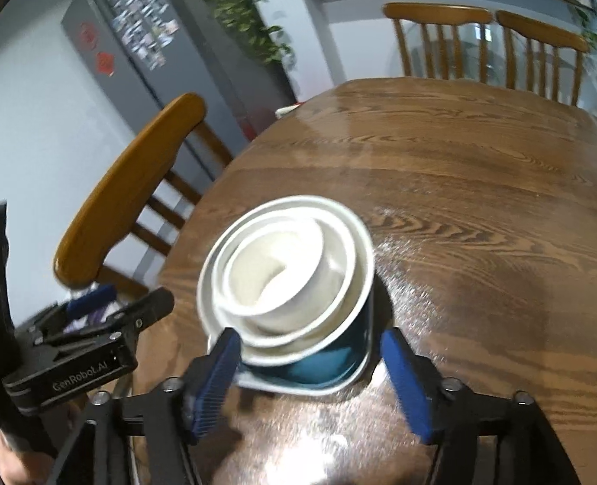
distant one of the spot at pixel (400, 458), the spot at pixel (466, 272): spot at pixel (466, 272)
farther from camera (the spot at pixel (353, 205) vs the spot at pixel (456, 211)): spot at pixel (353, 205)
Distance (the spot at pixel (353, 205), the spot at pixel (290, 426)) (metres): 0.23
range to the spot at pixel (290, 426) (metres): 0.18
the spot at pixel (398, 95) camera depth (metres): 0.41
